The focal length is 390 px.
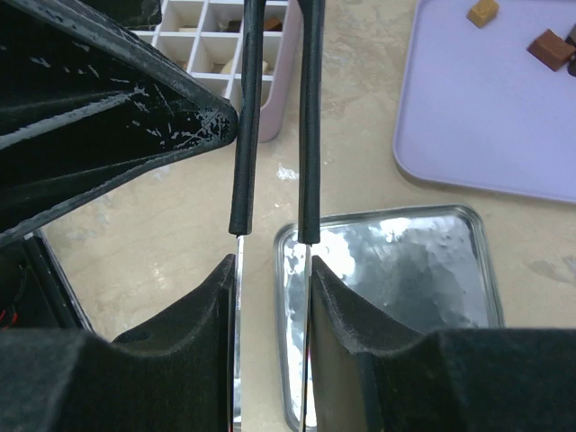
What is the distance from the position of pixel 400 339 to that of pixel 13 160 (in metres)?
0.09

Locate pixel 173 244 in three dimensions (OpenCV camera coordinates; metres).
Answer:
(-0.116, 0.029, 0.393)

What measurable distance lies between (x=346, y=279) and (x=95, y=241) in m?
0.26

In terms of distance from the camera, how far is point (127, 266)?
1.290 feet

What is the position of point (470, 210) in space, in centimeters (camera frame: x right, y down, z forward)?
(16.4, -0.5, 35.5)

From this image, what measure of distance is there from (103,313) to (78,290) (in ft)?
0.13

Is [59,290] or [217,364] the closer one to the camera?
[217,364]

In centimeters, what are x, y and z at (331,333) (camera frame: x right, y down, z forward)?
(0.9, 2.3, 7.8)

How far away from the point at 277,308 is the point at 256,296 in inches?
0.92

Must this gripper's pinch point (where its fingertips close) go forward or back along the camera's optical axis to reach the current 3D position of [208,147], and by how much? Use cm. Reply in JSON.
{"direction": "back", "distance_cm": 3.4}

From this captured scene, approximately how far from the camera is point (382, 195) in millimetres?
377

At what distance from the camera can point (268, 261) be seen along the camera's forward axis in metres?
0.38

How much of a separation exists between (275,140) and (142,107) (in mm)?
316

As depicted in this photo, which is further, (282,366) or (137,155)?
(282,366)

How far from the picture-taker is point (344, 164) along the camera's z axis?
39.0 centimetres

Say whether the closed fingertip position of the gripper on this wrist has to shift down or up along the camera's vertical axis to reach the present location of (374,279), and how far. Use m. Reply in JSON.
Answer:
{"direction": "down", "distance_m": 0.039}

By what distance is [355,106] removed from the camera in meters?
0.41

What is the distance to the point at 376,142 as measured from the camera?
392 mm

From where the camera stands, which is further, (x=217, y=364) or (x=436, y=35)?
(x=436, y=35)

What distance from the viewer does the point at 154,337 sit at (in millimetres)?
70

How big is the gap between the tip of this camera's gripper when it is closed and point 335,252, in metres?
0.22

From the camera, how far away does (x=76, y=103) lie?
0.09m

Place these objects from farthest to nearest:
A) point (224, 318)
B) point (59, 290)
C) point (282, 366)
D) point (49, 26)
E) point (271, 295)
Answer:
point (59, 290) > point (271, 295) > point (282, 366) > point (224, 318) > point (49, 26)

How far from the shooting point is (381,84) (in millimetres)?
408

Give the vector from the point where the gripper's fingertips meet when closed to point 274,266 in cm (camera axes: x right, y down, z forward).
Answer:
(-0.8, 3.1, 22.2)

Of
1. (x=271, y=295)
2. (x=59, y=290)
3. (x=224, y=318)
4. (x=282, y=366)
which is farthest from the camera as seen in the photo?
(x=59, y=290)

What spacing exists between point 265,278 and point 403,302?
127 mm
